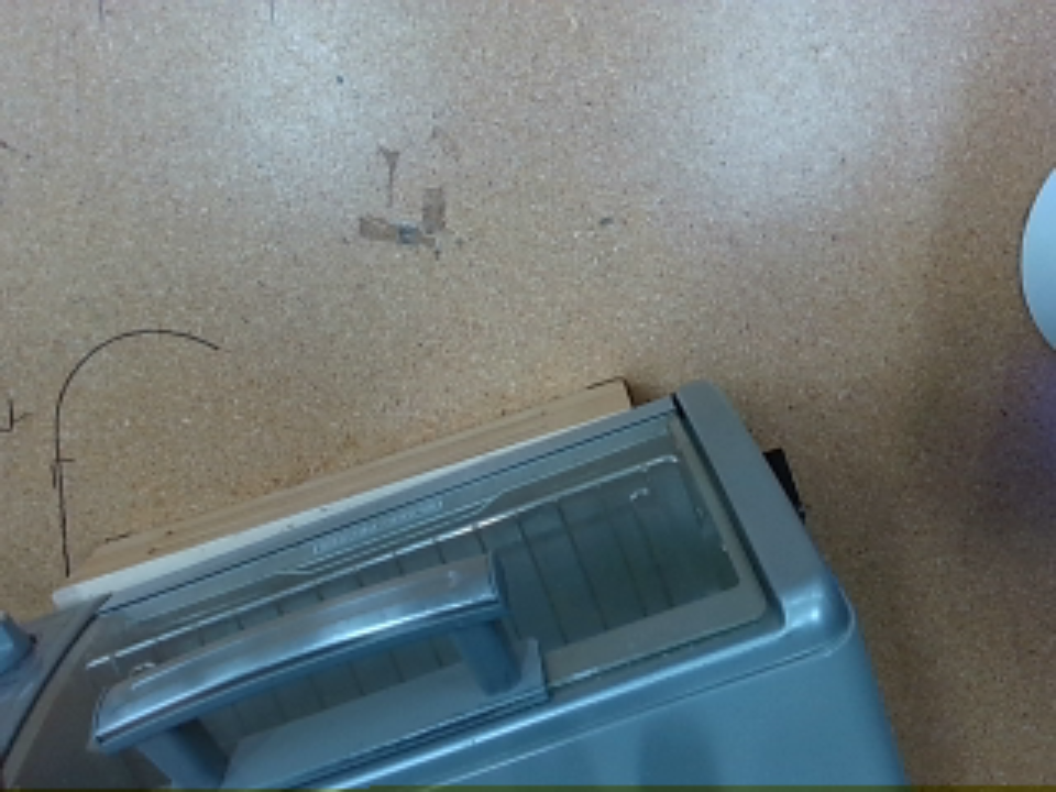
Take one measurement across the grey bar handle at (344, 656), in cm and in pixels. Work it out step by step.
True size ≈ 12.7 cm
Edges: (96, 714), (501, 621)
Size in pixels = sqrt((501 - 96)^2 + (714 - 621)^2) = 416 px
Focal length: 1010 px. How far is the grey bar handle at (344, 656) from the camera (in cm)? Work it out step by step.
Distance from the camera = focal length * true size / size in pixels = 1010 * 12.7 / 416 = 30.8 cm
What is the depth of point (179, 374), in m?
0.539
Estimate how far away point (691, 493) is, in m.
0.413
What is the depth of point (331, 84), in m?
0.506
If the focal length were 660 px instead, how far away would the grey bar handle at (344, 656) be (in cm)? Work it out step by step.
Distance from the camera = focal length * true size / size in pixels = 660 * 12.7 / 416 = 20.1 cm
